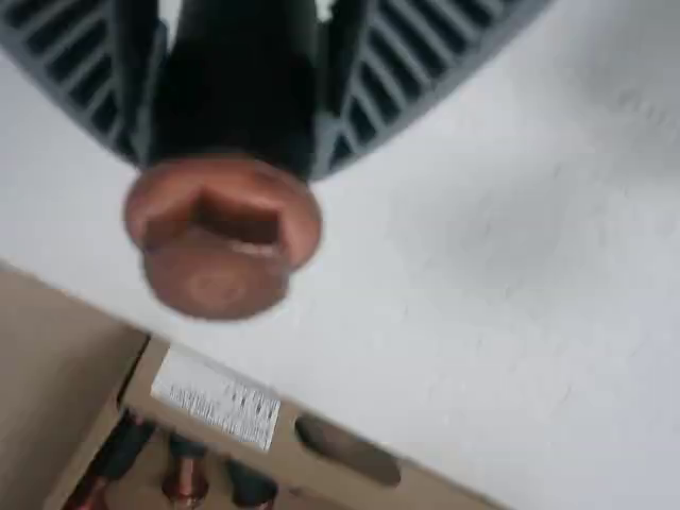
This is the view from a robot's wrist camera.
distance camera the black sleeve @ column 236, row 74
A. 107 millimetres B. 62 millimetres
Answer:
A. 107 millimetres
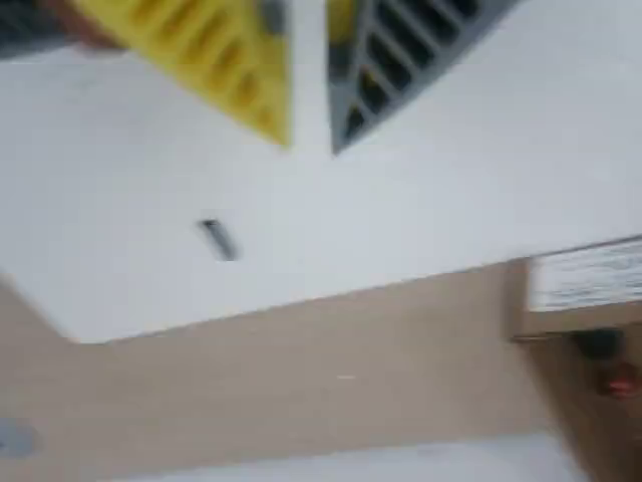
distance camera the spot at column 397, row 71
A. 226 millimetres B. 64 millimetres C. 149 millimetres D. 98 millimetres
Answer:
D. 98 millimetres
